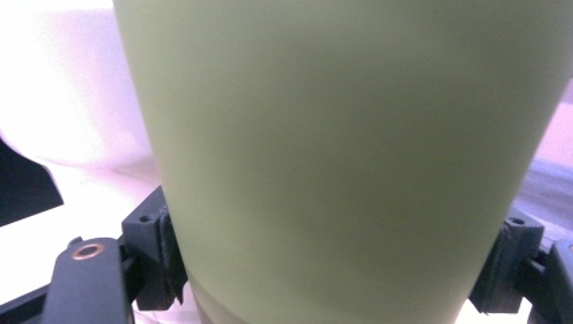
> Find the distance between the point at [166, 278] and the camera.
Its depth is about 2.9 inches.
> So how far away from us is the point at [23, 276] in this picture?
Roughly 11.0 inches.
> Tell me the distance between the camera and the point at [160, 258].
Close to 2.8 inches.
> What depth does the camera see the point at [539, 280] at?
That's 2.6 inches.
